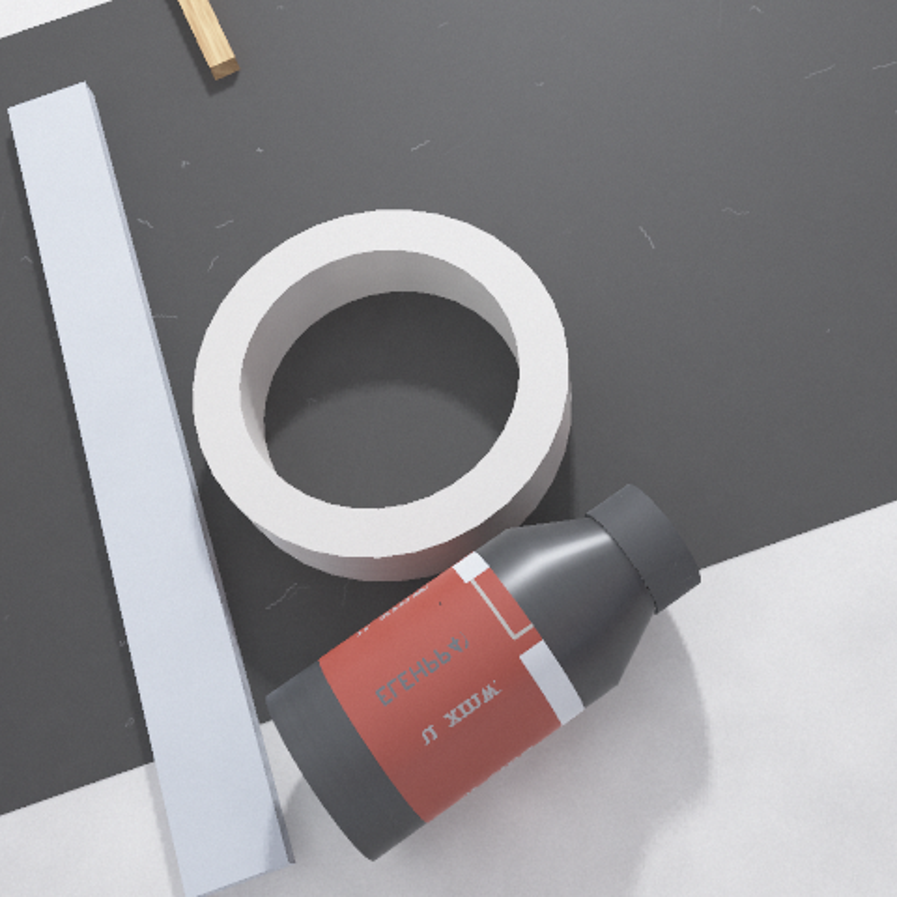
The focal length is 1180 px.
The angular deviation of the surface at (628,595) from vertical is 45°.
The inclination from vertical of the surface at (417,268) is 0°.
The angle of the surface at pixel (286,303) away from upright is 1°.
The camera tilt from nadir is 22°.
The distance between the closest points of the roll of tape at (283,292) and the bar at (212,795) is 9mm.
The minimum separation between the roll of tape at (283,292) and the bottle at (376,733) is 6mm.
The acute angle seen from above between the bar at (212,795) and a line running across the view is 72°.
